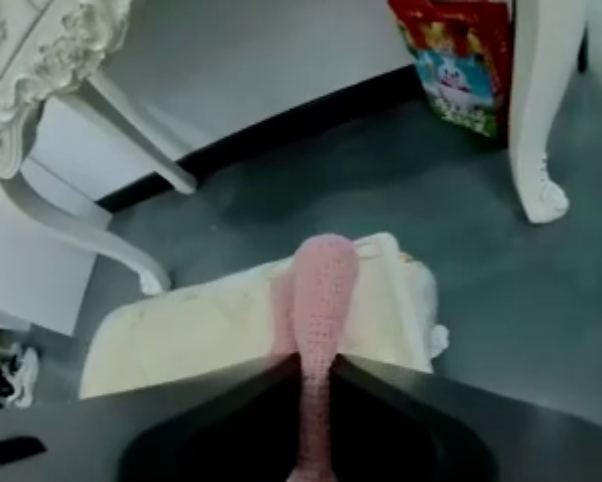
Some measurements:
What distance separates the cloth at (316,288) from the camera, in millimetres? ~109mm
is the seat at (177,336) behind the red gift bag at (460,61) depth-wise No
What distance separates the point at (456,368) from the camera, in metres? ~0.436m
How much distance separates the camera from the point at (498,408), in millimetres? ~64mm
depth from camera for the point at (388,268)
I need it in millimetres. ~144mm
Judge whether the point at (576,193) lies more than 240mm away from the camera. Yes
